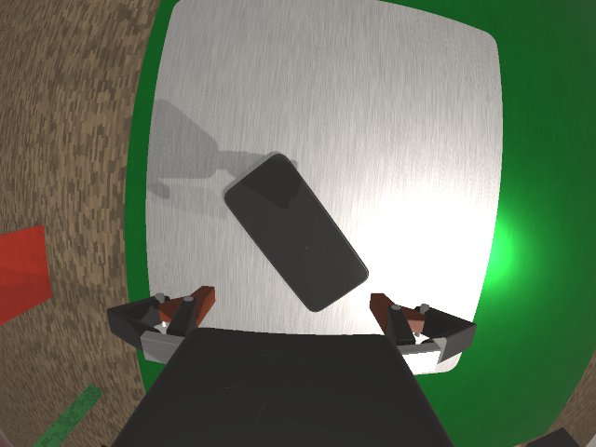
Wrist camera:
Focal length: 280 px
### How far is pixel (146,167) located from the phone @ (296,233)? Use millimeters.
166 millimeters

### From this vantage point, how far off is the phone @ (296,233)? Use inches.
9.6 inches

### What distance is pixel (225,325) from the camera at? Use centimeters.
26.9 centimeters

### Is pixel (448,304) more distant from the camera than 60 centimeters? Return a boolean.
False

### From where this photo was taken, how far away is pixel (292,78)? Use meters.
0.229 meters

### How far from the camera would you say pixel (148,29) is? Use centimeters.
84.1 centimeters

